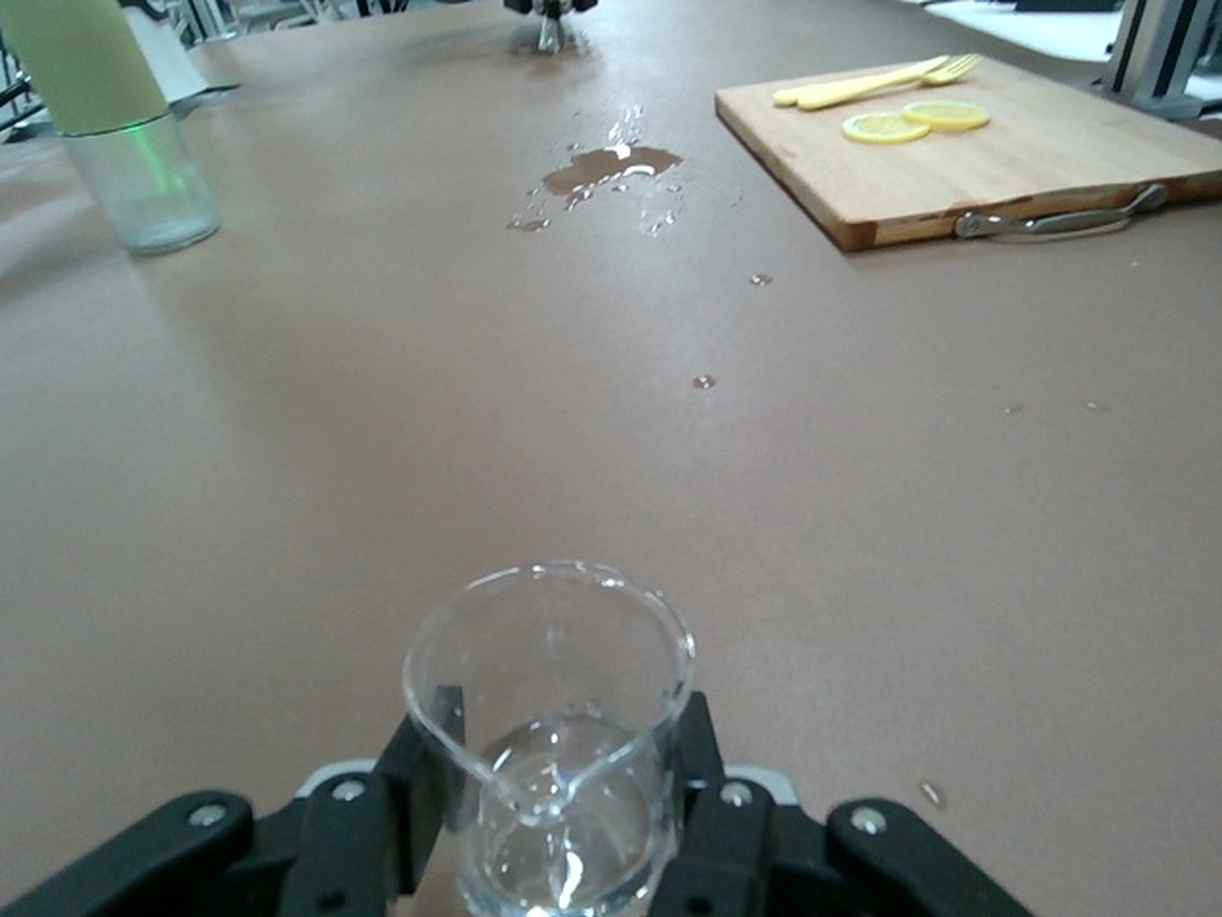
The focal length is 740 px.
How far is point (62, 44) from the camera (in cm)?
45.4
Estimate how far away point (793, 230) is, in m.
0.434
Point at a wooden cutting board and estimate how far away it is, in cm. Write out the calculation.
Pixel: (1062, 151)
Edge pixels: (769, 170), (1179, 126)
Size in the image = √((1179 - 769)² + (170 - 126)²) = 412 px
True size ≈ 25.1 cm
Distance = focal length × true size / size in the image = 740 × 25.1 / 412 = 45.1 cm
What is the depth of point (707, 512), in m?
0.254
